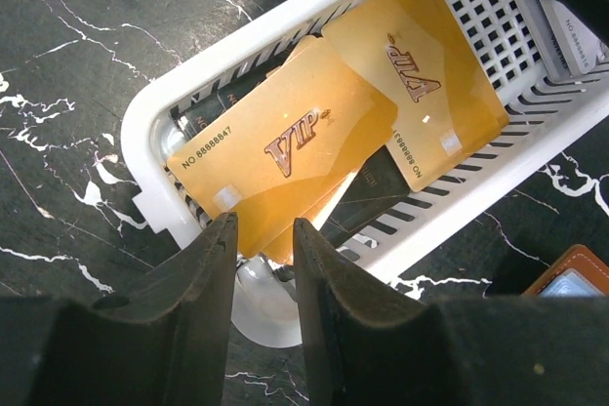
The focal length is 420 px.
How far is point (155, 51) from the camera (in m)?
0.178
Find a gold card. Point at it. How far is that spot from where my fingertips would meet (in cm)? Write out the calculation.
Where the fingertips would meet: pixel (261, 226), depth ≈ 14.9 cm
Gold card: pixel (274, 154), depth ≈ 17.4 cm
Forward = object depth - fingertip depth = 17.4 - 14.9 = 2.5 cm
Right of the fingertips ≈ 0.5 cm
Down from the fingertips ≈ -2.6 cm
Total distance = √(forward² + right² + down²) = √(2.5² + 0.5² + (-2.6)²) = 3.6 cm
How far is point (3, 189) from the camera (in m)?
0.167
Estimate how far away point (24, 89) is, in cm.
16.7
